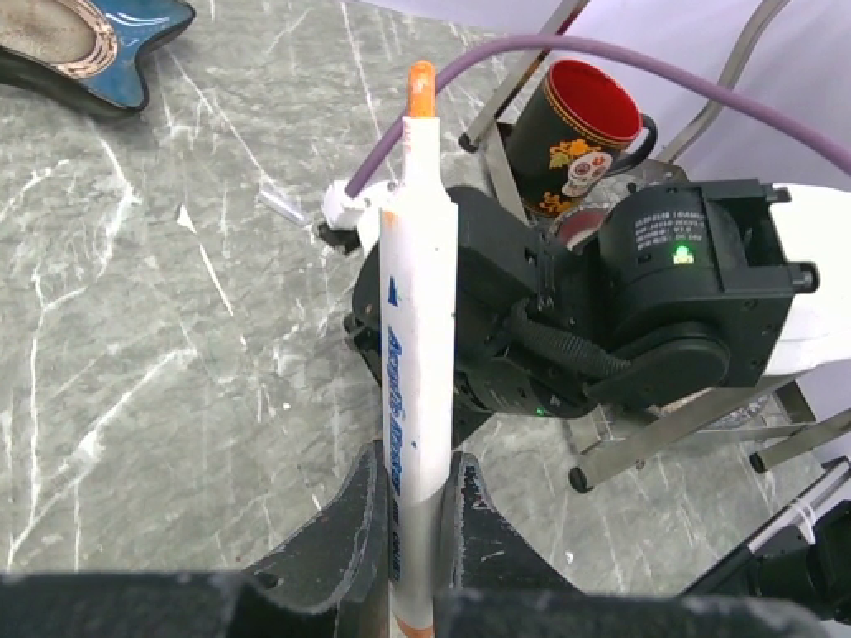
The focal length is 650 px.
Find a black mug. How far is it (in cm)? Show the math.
Position in the image: (577, 126)
Opposite edges: (518, 188), (622, 89)
Size in pixels = sqrt((622 - 518)^2 + (188 - 89)^2) = 144 px
True size ≈ 13.6 cm
Distance = focal length * true size / size in pixels = 650 * 13.6 / 144 = 61.4 cm
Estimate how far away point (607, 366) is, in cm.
25.6
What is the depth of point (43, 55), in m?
0.468
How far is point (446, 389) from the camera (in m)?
0.113
